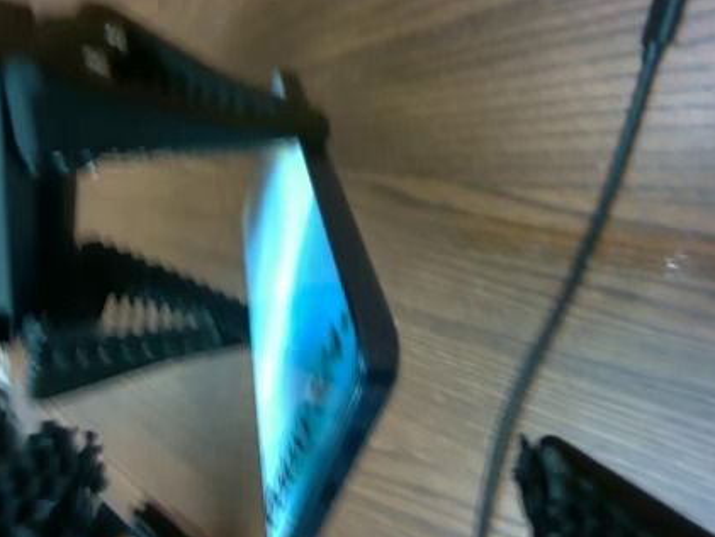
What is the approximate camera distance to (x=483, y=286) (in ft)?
0.933

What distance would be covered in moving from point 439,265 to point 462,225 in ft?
0.087

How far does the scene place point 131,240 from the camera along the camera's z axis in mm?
501

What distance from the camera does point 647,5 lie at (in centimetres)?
21.8

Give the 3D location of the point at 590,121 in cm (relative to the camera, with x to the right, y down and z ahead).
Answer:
(9.8, -6.2, 23.9)

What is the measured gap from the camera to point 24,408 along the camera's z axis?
0.800 metres

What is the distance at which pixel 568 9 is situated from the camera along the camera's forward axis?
0.236 meters

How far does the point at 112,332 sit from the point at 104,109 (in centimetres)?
8.1

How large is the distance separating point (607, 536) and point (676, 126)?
0.194 metres

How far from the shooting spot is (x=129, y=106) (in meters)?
0.123

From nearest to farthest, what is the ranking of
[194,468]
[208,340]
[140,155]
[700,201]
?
1. [140,155]
2. [208,340]
3. [700,201]
4. [194,468]

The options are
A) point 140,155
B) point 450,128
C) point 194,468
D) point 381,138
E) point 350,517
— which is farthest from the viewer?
point 194,468

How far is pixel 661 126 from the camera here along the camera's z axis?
0.223m

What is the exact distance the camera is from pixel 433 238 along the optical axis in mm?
297

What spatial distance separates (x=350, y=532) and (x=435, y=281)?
7.76 inches

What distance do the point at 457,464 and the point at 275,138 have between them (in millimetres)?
233

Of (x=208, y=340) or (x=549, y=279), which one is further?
(x=549, y=279)

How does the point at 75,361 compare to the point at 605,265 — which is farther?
the point at 605,265

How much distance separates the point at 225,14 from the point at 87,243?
23.2 centimetres

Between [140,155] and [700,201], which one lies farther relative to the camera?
[700,201]

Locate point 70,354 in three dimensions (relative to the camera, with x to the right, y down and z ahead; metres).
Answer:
(-0.089, 0.026, 0.164)

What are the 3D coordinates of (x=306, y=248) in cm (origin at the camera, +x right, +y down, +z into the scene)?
(-1.3, -0.5, 13.3)

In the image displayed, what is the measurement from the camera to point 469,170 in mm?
277
